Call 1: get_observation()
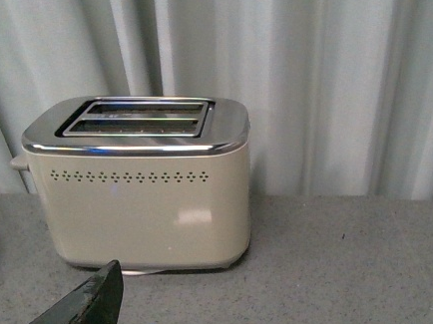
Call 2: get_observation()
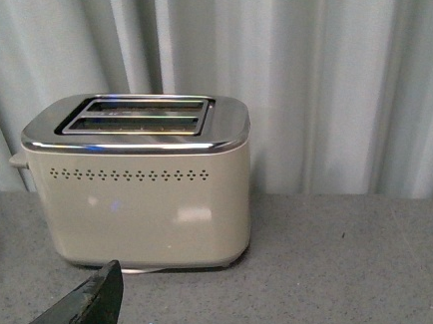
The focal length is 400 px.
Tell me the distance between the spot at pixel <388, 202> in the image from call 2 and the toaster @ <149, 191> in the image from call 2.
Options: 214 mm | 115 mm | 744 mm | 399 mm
399 mm
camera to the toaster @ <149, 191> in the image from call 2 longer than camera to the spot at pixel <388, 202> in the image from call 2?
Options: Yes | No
No
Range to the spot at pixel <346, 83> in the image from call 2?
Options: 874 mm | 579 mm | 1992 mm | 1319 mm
579 mm
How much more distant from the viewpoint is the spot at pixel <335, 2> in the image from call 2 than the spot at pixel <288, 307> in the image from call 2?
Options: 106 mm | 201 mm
106 mm
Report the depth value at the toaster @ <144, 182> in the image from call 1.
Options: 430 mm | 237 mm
430 mm
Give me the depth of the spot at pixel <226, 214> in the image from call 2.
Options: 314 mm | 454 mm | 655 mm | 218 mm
454 mm
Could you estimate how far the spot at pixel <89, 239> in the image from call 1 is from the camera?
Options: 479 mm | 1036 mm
479 mm
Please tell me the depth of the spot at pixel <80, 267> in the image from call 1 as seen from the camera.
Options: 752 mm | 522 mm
522 mm
